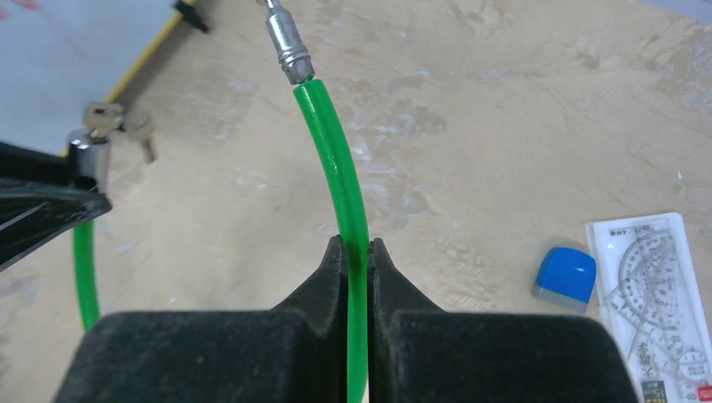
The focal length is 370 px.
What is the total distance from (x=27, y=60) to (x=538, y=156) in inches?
20.16

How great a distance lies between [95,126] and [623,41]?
45.1 cm

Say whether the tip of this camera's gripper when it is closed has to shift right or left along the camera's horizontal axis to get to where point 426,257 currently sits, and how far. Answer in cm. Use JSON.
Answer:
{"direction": "right", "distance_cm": 6.5}

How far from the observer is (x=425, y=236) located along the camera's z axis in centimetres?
36.5

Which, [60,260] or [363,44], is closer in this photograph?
[363,44]

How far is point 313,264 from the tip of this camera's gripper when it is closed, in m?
0.240

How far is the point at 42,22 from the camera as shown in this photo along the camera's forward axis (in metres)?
0.349

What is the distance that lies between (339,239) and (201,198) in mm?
320

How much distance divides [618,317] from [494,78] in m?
0.255

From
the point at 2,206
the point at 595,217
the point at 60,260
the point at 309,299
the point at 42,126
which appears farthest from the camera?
the point at 60,260

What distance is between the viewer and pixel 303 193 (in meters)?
0.388

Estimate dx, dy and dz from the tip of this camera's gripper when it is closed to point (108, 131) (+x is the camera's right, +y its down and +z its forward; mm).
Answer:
(-156, -62, 73)

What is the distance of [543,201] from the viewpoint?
350 mm

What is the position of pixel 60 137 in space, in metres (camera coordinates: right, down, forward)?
(-0.337, -0.078, 0.401)

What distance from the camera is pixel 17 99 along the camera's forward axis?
367mm

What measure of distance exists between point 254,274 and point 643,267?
0.377m

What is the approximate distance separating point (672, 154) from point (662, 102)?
5.0 cm

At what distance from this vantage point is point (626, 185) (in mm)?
340

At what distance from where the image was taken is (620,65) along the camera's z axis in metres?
0.349

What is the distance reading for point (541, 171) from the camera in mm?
353

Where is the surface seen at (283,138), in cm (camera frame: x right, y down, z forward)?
(-8.6, -7.5, 39.6)

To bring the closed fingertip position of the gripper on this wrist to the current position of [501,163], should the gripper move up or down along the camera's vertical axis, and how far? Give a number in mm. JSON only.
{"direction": "up", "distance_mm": 59}

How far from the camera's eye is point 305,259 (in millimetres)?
382

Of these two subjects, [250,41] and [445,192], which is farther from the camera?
[250,41]

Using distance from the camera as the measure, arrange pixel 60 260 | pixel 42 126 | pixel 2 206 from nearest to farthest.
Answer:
pixel 2 206, pixel 42 126, pixel 60 260

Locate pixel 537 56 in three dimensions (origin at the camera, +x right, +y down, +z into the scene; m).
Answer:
(0.175, -0.151, 0.362)
